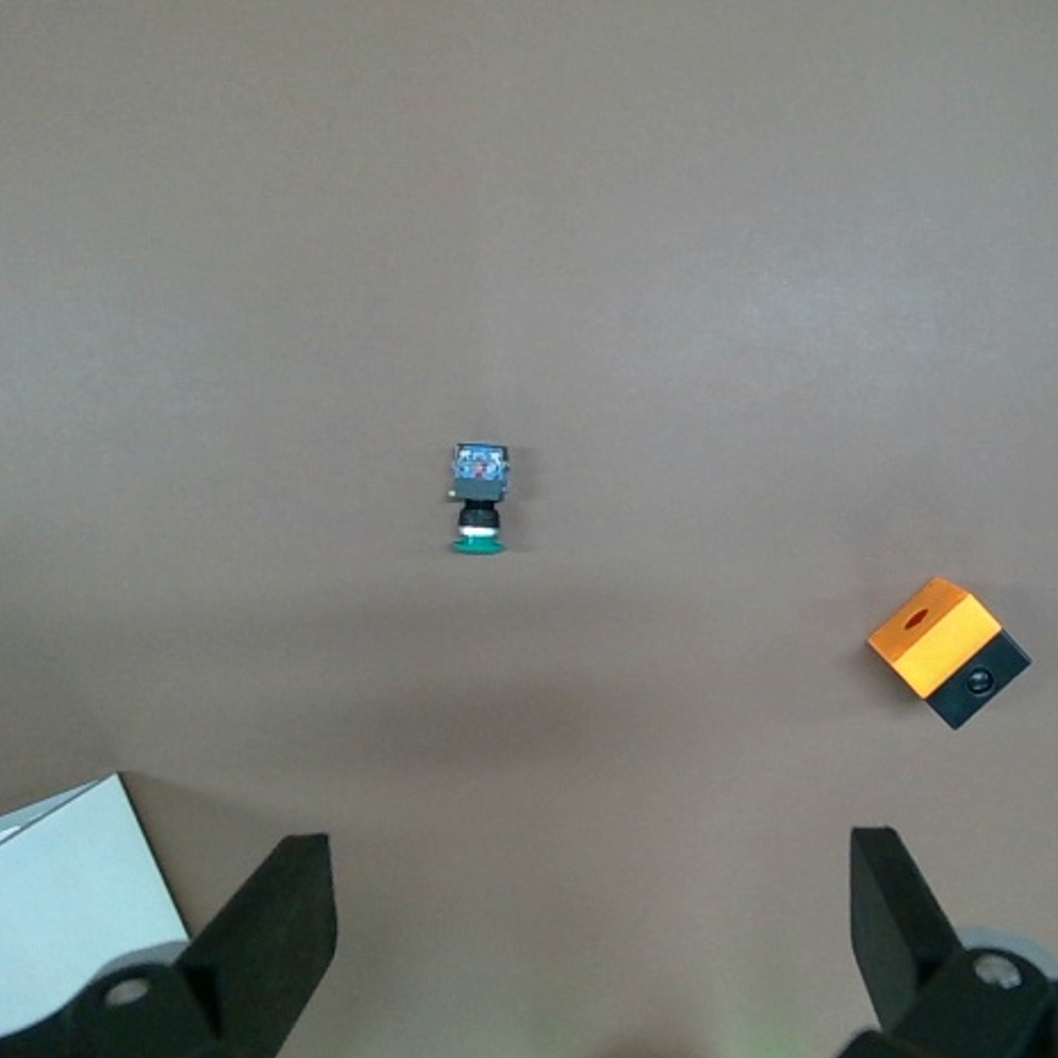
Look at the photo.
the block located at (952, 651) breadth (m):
0.088
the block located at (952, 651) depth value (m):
0.588
